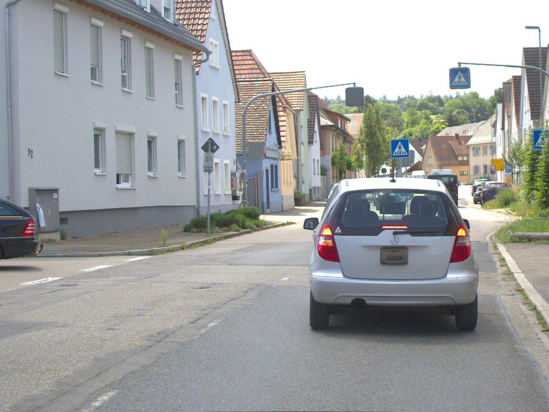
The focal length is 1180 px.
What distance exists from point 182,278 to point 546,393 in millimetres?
11066

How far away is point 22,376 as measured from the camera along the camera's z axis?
9.34m

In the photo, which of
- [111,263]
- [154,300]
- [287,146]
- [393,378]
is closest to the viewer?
[393,378]

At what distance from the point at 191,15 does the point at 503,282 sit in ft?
99.9

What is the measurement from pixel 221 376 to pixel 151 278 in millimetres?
10095

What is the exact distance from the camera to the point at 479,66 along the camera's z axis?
4658cm

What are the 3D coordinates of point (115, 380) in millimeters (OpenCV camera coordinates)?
(-1248, 1360, 9237)

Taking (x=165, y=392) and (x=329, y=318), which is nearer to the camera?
(x=165, y=392)

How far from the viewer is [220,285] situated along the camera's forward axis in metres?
17.9

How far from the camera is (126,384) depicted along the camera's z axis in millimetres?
9023

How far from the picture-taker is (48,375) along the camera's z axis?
9.45 meters

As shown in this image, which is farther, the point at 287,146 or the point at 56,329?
the point at 287,146

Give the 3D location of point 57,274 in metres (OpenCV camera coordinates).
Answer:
(-3.82, 1.20, 20.74)

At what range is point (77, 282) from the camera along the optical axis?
744 inches

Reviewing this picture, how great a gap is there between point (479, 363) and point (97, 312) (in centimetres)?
538

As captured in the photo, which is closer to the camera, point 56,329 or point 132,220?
point 56,329

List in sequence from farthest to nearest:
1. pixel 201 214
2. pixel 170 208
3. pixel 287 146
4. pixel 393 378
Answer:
pixel 287 146 → pixel 201 214 → pixel 170 208 → pixel 393 378

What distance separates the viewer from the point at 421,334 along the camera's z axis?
1220 centimetres

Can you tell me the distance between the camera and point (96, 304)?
15.0 metres

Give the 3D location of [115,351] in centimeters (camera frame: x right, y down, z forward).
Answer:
(-145, 132, 1078)

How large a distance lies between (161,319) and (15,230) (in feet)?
29.1

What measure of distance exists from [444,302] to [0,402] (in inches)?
196

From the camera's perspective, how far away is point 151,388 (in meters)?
9.03
